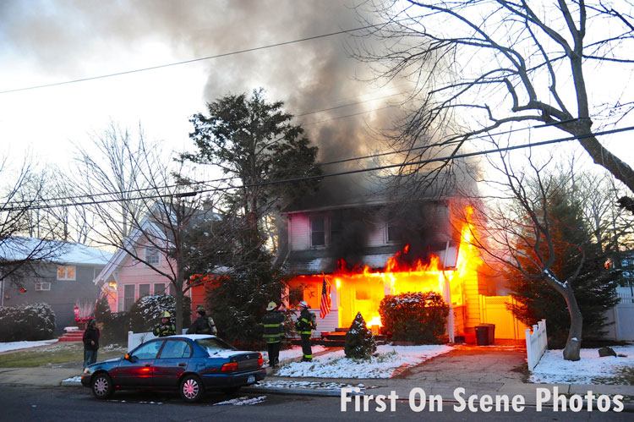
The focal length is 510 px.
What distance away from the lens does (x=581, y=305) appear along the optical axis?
14758mm

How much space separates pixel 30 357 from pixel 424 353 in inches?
572

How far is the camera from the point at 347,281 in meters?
21.7

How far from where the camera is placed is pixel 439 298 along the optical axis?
17.5m

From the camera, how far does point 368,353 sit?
1383cm

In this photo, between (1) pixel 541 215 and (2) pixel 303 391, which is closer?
(2) pixel 303 391

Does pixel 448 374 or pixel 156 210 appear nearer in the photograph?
pixel 448 374

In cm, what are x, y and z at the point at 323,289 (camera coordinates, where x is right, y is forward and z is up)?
(23, 1831, -281)

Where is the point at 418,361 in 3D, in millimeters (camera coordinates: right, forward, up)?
(2747, 13930, -4091)

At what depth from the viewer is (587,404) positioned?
8.36 m

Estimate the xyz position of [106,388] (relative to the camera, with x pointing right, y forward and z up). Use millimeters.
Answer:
(-4373, 10664, -3695)

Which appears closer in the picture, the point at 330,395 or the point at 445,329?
the point at 330,395

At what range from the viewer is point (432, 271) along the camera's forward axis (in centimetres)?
1830

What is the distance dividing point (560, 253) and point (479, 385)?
594 cm

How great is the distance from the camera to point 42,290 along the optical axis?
31.3 metres

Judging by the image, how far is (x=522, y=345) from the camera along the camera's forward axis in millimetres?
17203

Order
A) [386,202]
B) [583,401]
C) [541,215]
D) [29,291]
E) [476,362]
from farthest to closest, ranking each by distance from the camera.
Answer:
1. [29,291]
2. [386,202]
3. [541,215]
4. [476,362]
5. [583,401]

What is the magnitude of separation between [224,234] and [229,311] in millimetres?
3133

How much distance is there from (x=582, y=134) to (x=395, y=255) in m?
9.60

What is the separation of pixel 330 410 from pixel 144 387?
4.11m

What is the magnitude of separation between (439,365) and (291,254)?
1092cm

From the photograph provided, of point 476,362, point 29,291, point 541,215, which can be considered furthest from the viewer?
point 29,291

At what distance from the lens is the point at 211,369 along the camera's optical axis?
9945 mm
